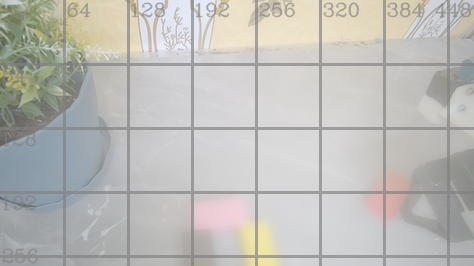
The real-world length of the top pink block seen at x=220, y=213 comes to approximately 60 mm.
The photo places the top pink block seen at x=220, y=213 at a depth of 287 mm.
